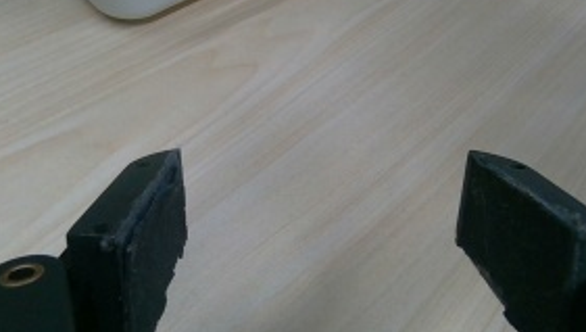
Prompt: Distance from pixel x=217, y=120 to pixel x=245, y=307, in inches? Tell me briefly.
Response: The segment joining pixel x=245, y=307 and pixel x=217, y=120 has a length of 3.4 in.

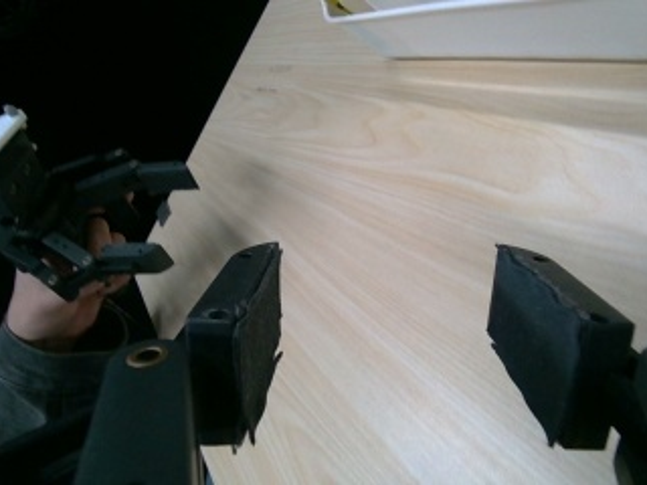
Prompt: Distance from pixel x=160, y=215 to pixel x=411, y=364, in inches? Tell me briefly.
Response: The segment joining pixel x=411, y=364 and pixel x=160, y=215 has a length of 17.6 in.

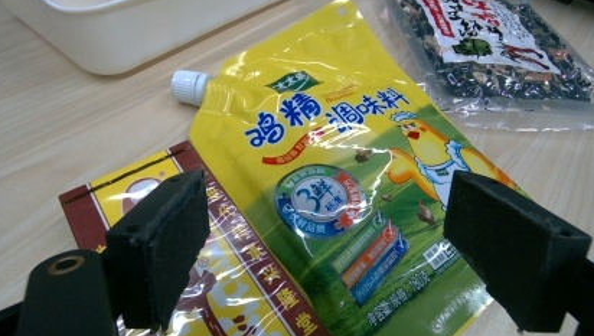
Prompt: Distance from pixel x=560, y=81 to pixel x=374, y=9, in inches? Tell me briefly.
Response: The segment joining pixel x=374, y=9 and pixel x=560, y=81 has a length of 6.8 in.

